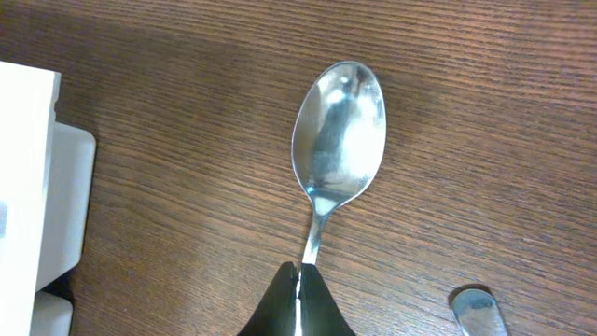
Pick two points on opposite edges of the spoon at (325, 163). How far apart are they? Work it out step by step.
True size ≈ 4.0 cm
Opposite edges: (292, 163), (380, 163)
Apparent size = 380 − 292 = 88 px
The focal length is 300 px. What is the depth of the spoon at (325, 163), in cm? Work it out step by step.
Distance = focal length × true size / apparent size = 300 × 4.0 / 88 = 13.6 cm
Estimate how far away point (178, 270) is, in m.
0.17
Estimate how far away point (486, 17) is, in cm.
13.0
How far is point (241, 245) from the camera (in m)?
0.16
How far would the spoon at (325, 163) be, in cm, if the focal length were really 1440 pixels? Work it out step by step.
Distance = focal length × true size / apparent size = 1440 × 4.0 / 88 = 65.5 cm
